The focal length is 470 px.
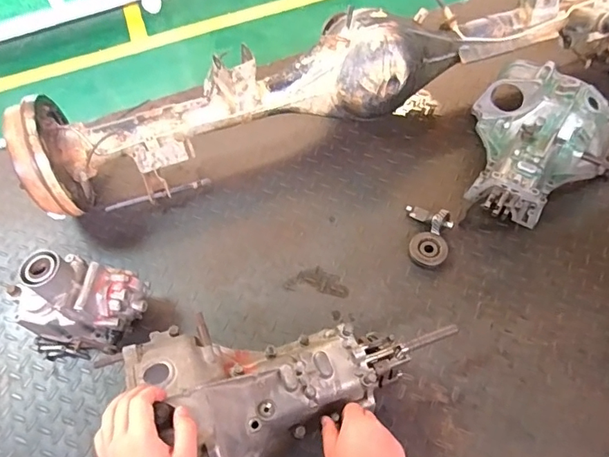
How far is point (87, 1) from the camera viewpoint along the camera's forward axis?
7.950ft

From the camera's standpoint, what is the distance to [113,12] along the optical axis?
2.527 meters

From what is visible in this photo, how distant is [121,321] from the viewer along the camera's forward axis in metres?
0.795

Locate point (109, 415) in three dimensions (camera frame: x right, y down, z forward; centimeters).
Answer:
(-20.8, 20.0, 48.9)

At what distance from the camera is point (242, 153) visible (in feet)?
3.665

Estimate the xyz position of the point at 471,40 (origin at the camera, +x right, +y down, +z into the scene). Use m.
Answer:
(0.356, -0.401, 1.017)

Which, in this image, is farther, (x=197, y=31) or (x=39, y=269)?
(x=197, y=31)

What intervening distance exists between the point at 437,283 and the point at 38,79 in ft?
7.502

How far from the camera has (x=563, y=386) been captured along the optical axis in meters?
0.785

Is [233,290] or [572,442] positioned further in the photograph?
[233,290]

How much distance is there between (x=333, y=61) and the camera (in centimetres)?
94.1

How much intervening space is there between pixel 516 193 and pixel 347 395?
1.620 feet

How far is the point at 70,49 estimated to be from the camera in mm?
2540

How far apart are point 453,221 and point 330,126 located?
0.369 meters

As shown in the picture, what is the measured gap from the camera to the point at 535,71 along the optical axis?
99.0cm

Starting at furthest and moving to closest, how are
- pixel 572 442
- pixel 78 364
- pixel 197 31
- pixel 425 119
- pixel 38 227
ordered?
pixel 197 31
pixel 425 119
pixel 38 227
pixel 78 364
pixel 572 442

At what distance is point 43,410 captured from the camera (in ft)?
2.651

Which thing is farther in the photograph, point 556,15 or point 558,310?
point 556,15

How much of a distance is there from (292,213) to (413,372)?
402 millimetres

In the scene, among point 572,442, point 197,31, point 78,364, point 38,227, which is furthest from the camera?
point 197,31

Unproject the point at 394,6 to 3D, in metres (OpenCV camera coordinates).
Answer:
(0.488, -1.204, 2.588)

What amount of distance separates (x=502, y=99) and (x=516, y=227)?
378 mm

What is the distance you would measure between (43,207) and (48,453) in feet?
1.471
